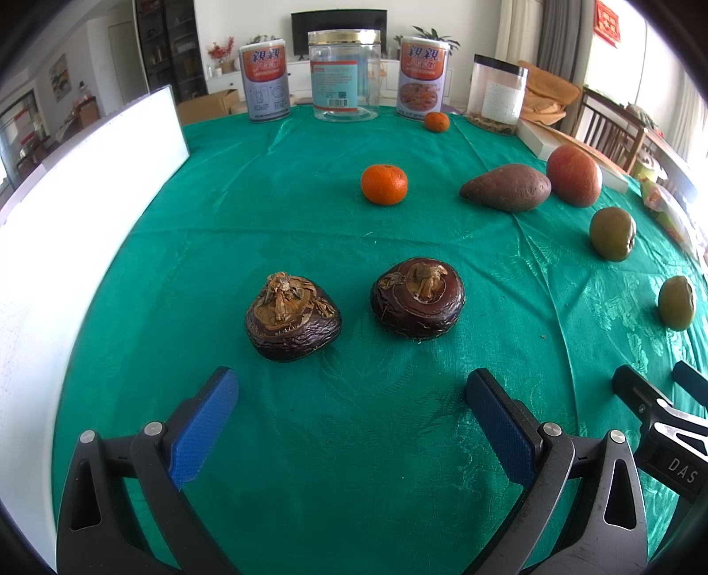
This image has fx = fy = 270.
- Is the smaller tangerine at (384, 184) small enough across to fit a 10 millimeters opening? (Y/N)
- N
- Which of the green cloth and the red apple is the camera farther from?
- the red apple
- How far off is the smaller tangerine at (384, 184) from whoever took this picture, in millimeters?
- 169 millimeters
